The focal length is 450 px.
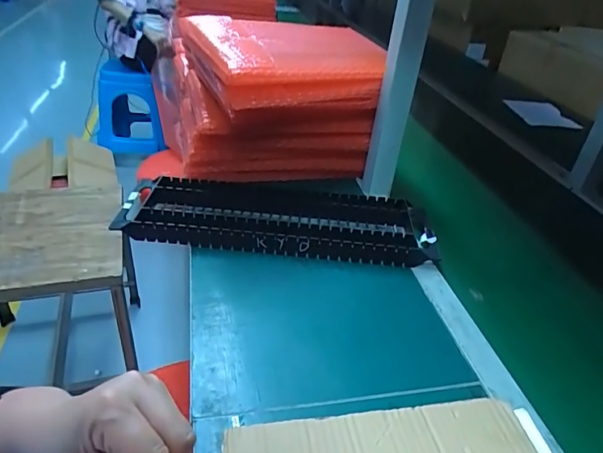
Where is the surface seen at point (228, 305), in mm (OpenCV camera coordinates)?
(-89, 97, 557)

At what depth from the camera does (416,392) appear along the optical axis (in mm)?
473

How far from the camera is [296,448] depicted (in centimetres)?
39.7

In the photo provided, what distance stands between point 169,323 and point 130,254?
0.283m

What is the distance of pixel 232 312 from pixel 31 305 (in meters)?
1.215

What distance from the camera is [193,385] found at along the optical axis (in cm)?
45.5

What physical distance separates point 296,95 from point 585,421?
0.708 metres

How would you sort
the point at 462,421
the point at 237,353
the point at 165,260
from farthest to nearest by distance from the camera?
the point at 165,260 > the point at 237,353 > the point at 462,421

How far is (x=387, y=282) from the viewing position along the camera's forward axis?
0.619 metres

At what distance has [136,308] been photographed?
60.95 inches

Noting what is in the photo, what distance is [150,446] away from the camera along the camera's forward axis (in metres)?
0.258

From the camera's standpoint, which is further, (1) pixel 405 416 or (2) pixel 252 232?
(2) pixel 252 232

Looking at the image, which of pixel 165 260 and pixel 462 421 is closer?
pixel 462 421

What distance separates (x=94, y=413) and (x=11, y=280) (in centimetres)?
83.2

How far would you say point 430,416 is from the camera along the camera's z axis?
441 millimetres

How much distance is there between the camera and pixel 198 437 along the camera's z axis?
410 millimetres

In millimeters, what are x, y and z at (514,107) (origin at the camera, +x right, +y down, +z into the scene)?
(618, -344, 1316)

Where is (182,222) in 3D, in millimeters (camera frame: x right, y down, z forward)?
(-164, -6, 629)

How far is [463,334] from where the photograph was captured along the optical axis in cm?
55.1

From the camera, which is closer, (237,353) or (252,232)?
(237,353)

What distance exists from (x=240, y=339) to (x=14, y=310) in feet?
4.242

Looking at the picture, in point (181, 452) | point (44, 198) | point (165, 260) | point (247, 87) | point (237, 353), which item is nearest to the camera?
point (181, 452)

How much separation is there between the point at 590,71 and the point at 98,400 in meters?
1.750
